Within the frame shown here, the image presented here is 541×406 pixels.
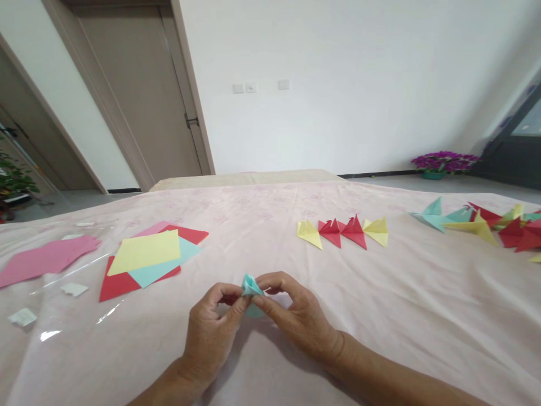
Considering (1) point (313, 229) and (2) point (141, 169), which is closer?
(1) point (313, 229)

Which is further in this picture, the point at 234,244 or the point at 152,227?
the point at 152,227

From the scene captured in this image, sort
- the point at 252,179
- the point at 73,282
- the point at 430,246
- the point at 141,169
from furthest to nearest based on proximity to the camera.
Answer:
1. the point at 141,169
2. the point at 252,179
3. the point at 430,246
4. the point at 73,282

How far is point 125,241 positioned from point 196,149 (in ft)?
5.827

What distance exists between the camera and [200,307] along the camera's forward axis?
22.1 cm

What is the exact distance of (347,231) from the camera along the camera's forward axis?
1.659ft

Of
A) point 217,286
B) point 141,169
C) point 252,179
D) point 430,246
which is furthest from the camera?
point 141,169

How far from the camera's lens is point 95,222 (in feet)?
1.757

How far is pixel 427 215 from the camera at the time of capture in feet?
1.840

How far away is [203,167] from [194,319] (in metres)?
2.069

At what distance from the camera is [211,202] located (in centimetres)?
68.8

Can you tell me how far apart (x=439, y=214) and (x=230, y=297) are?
0.627 meters

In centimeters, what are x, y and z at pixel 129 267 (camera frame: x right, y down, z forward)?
(-32.2, 19.7, 36.6)

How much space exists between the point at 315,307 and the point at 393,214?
0.530 meters

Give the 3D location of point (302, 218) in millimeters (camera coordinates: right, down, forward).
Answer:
(97, 65, 580)

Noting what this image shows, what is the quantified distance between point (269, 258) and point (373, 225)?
31.2 cm

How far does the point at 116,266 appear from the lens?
36.6cm

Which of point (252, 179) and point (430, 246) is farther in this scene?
point (252, 179)

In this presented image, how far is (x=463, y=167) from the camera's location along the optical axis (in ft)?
6.857

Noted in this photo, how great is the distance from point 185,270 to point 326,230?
0.375 meters

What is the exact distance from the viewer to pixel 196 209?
63.2 cm

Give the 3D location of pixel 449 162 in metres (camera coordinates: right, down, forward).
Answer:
(1.837, -0.559, 2.087)

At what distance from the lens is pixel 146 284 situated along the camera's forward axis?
1.090 ft
